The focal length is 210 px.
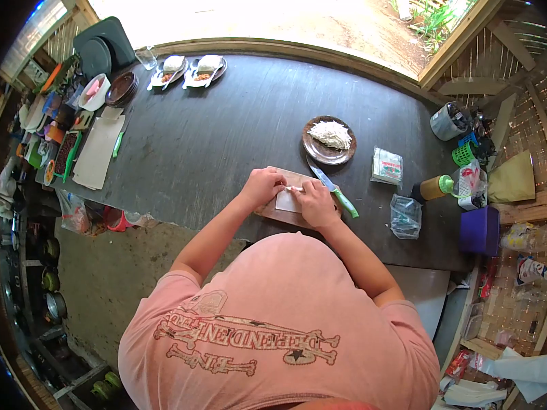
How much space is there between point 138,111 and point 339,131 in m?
0.870

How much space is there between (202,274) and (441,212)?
0.900m

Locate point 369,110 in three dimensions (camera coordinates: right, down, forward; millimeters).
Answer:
(382, -390, 729)

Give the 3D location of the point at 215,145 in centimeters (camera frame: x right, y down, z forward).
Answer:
(-20.3, -20.7, 69.4)

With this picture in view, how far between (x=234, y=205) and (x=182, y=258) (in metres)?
0.181

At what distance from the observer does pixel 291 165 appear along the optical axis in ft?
2.248

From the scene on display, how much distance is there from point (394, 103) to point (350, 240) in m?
0.682

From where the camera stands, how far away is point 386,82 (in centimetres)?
75.1

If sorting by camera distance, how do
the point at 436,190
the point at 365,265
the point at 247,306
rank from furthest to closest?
the point at 436,190
the point at 365,265
the point at 247,306

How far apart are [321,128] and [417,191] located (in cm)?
43.1

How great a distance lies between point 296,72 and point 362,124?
0.352m

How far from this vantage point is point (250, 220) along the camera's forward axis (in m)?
0.669

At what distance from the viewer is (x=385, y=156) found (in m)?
0.653

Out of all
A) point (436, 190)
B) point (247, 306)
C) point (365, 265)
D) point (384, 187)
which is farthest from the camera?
point (384, 187)

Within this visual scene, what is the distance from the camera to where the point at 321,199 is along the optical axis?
572mm

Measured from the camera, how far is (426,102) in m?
0.746

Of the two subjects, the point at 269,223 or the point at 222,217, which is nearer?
the point at 222,217

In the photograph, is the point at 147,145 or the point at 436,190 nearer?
the point at 436,190

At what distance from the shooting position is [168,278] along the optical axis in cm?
36.8

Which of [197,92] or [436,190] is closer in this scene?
[436,190]

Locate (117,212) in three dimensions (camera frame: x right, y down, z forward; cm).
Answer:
(-128.2, 4.6, 136.5)

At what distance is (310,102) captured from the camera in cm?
72.4

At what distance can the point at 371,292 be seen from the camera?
0.422 metres
